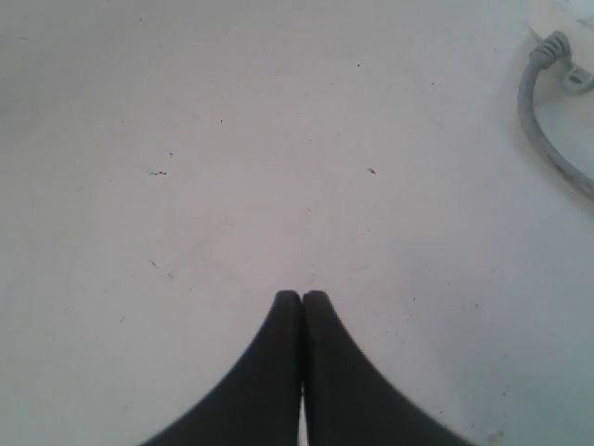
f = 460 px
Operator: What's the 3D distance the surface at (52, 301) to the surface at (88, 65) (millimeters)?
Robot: 229 mm
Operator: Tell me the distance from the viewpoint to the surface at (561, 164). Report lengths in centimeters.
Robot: 20.9 cm
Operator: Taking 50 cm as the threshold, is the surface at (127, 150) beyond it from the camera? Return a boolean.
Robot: False
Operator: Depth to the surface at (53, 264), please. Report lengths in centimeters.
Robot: 30.2 cm
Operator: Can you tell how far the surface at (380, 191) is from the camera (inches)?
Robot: 9.5 in
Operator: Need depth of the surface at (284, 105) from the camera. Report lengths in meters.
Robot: 0.301 m
